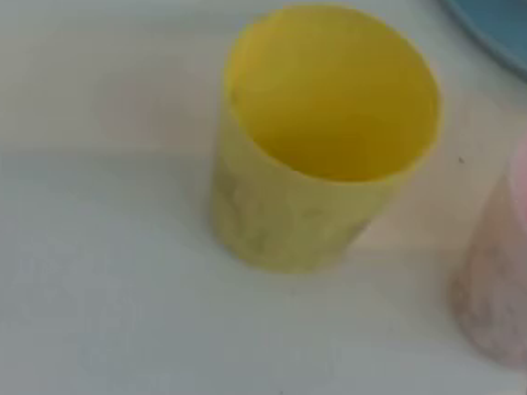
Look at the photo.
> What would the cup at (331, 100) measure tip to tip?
10.5 centimetres
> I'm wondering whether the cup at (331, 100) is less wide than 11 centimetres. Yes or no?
yes
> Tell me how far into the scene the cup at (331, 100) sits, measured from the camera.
42.8 centimetres
